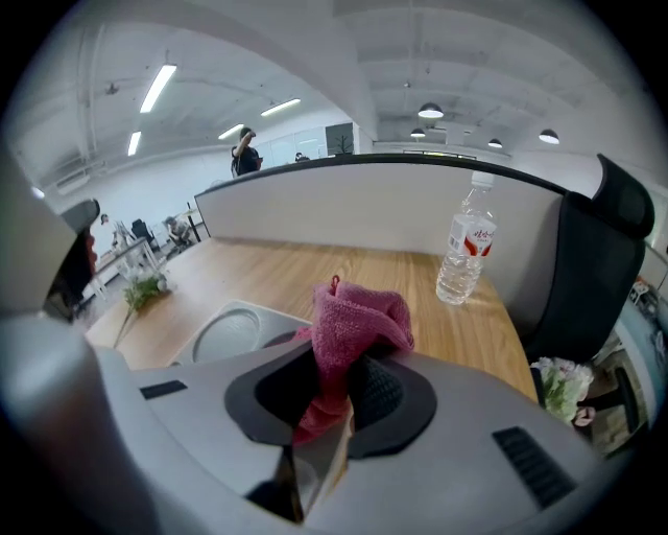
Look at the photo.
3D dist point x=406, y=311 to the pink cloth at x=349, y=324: 4.3 cm
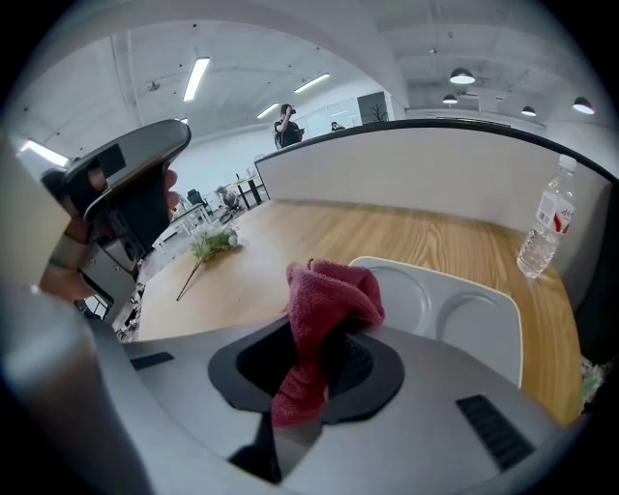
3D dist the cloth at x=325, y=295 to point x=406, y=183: 46.3 cm
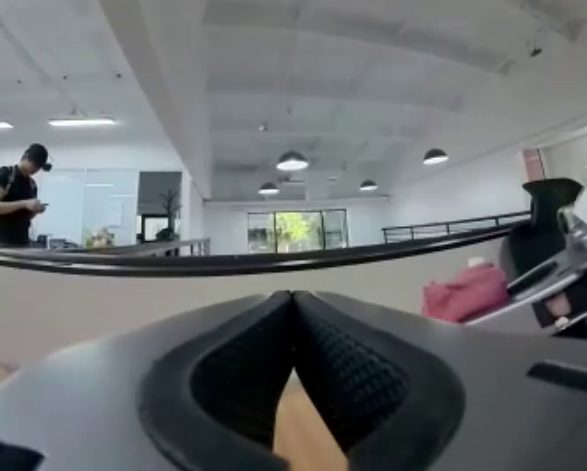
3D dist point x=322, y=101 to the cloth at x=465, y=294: 479.0 cm
